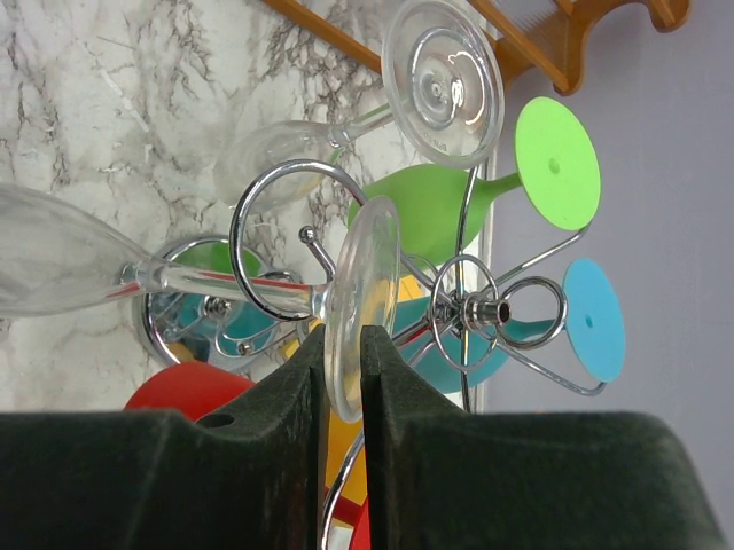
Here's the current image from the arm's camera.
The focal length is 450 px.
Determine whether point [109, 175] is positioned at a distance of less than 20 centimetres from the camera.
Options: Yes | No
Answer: No
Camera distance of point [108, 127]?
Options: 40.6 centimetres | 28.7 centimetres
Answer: 40.6 centimetres
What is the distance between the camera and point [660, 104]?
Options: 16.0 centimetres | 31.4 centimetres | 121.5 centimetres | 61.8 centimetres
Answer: 61.8 centimetres
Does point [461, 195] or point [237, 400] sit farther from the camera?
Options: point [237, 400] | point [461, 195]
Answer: point [461, 195]
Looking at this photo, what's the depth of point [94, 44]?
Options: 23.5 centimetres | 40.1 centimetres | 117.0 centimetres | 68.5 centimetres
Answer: 40.1 centimetres
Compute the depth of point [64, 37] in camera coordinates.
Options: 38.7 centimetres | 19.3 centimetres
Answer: 38.7 centimetres
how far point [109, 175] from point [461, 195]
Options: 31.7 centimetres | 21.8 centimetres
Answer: 31.7 centimetres
